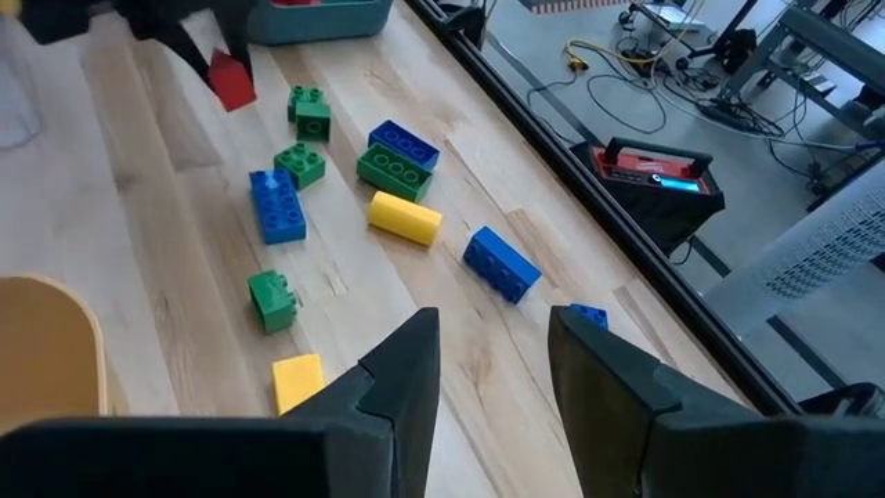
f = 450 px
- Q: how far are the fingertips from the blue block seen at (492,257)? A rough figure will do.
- 27 cm
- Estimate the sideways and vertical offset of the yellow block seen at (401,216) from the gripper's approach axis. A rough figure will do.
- Left: 5 cm, then down: 5 cm
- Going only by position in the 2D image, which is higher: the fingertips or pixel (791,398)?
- The fingertips
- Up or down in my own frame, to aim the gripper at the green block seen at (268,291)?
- Down
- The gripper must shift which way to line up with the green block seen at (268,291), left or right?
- Left
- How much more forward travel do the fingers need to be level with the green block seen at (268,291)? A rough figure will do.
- 18 cm
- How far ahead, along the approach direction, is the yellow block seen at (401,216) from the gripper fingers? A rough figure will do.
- 27 cm
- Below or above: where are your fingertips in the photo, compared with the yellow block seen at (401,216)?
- Below
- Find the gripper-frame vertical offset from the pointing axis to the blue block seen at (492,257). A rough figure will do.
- Down: 8 cm
